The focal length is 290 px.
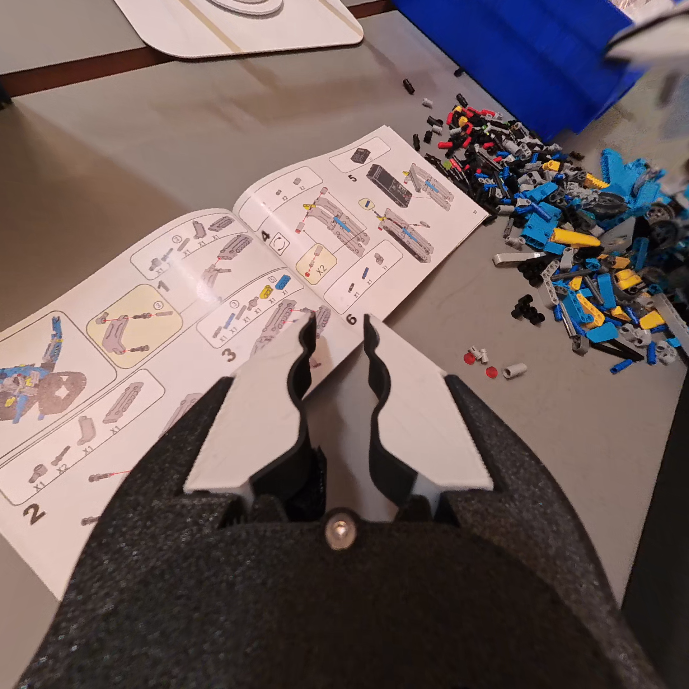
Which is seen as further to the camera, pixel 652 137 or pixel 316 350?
pixel 652 137

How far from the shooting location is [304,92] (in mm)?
262

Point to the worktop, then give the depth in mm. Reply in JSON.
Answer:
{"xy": [149, 141], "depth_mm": 202}

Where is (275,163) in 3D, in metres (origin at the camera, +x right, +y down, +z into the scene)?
(-0.054, -0.141, 0.226)

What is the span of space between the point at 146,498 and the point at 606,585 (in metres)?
0.086

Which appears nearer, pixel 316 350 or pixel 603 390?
pixel 316 350

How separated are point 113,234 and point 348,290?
5.77 inches

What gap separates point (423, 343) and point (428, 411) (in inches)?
5.15

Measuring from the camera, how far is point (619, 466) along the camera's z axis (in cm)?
21.3

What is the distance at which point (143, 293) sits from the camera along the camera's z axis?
154 mm

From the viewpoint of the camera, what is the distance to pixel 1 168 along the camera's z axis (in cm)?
17.0

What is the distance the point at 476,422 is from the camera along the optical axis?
78 millimetres

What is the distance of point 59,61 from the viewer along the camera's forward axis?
0.204 m

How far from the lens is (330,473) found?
16.2 cm

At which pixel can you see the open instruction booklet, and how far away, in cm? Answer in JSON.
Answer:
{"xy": [261, 261], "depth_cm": 17.8}

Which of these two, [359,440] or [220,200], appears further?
[220,200]

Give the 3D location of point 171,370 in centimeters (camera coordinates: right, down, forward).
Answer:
(-8.9, 1.3, 14.9)

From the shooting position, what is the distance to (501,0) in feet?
0.949

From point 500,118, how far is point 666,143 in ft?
1.062
